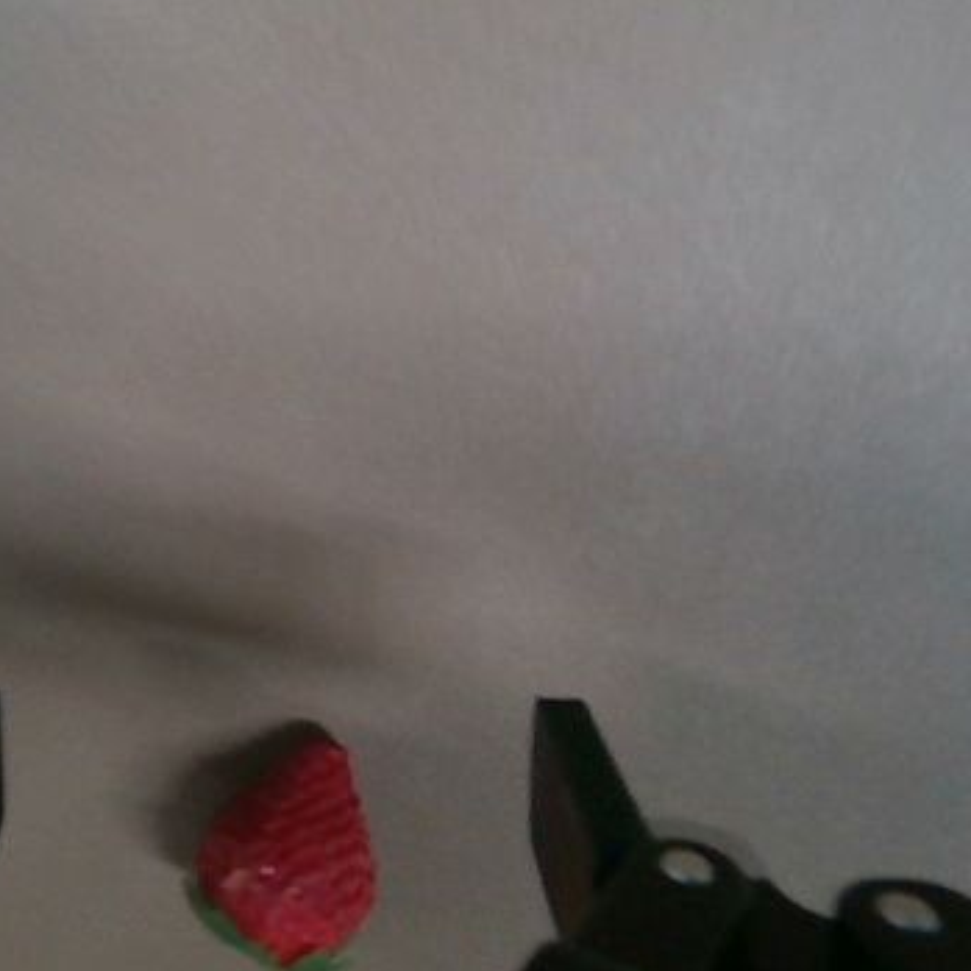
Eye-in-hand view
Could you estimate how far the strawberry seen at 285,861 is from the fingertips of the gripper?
approx 3.0 centimeters
